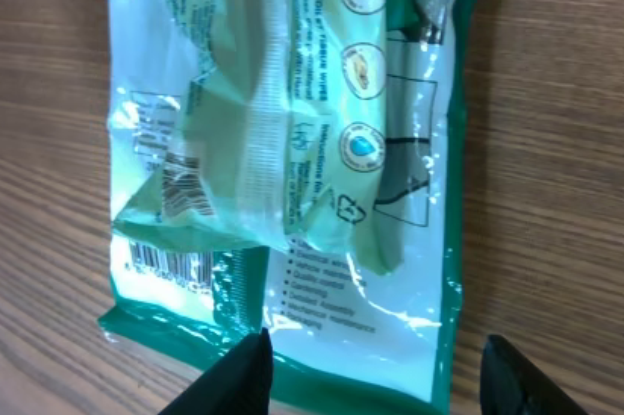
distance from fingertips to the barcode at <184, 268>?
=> 10.4 centimetres.
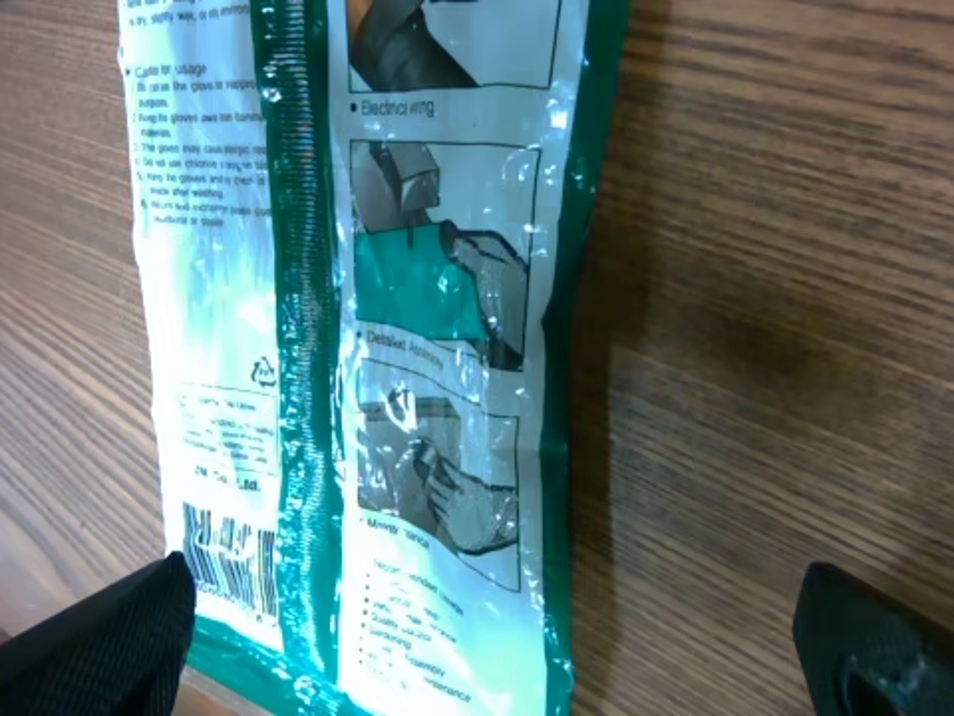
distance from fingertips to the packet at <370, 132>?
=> 8.6 centimetres.
